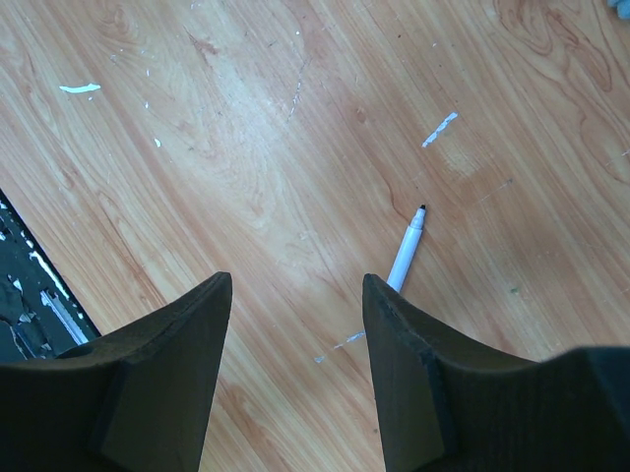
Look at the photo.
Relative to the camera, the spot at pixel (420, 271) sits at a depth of 0.243 metres.
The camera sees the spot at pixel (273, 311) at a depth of 0.269 metres.
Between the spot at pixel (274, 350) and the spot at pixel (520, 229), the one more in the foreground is the spot at pixel (520, 229).
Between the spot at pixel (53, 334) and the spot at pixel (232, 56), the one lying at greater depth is the spot at pixel (53, 334).
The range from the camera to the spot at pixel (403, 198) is 0.237 metres.
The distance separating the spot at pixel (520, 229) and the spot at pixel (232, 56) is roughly 0.208 metres.
